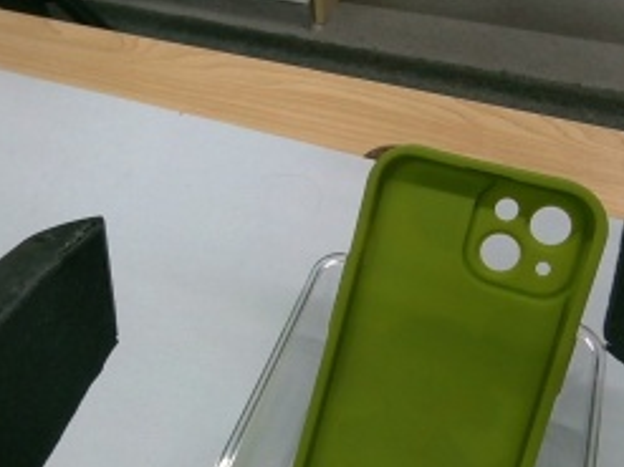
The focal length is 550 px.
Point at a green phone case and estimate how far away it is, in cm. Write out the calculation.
Location: (453, 324)
Opposite edges: (332, 318), (561, 379)
Span in the image = sqrt((561 - 332)^2 + (379 - 318)^2) = 237 px
Real span ≈ 7.5 cm
Depth = focal length * real span / span in the image = 550 * 7.5 / 237 = 17.4 cm
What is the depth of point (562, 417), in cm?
22.9
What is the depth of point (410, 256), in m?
0.188
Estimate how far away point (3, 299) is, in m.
0.066
